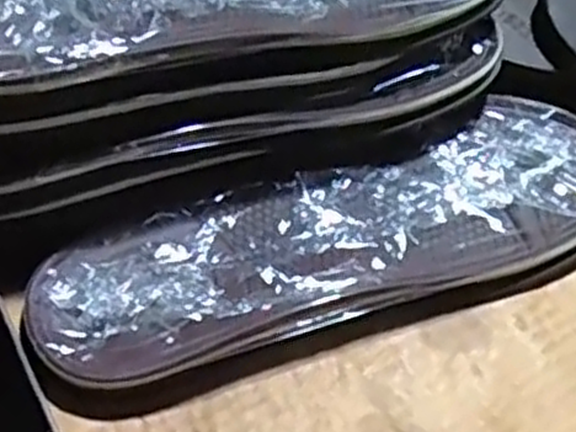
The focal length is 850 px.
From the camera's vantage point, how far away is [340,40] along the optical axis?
0.348m

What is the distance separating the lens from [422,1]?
37.3 cm

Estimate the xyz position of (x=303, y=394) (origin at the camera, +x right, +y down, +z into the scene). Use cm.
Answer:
(0.6, 7.2, 34.9)

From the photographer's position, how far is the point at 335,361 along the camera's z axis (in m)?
0.357

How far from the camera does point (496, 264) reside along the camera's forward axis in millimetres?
370

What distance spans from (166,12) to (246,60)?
37 mm

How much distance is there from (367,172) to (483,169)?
5.5cm

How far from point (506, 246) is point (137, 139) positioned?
0.542 feet

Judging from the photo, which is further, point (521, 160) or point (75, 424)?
point (521, 160)

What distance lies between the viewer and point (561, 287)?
0.385m

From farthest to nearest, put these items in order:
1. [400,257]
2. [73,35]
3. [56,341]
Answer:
[400,257] > [56,341] > [73,35]

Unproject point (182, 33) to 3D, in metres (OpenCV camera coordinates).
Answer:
(-0.040, -0.068, 0.317)

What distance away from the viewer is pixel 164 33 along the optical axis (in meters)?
0.312

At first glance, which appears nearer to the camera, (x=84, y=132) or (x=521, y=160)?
(x=84, y=132)

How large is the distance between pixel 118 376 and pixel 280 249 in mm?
84

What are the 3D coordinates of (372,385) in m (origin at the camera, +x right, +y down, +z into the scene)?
(0.034, 0.069, 0.351)

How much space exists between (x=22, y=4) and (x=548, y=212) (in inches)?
9.38

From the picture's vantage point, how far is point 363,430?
0.342 m

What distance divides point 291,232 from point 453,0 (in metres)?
0.126

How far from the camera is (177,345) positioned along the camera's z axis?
33.3 cm

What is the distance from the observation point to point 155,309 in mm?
340

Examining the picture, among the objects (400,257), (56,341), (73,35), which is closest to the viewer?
(73,35)

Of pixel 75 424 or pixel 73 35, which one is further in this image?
pixel 75 424
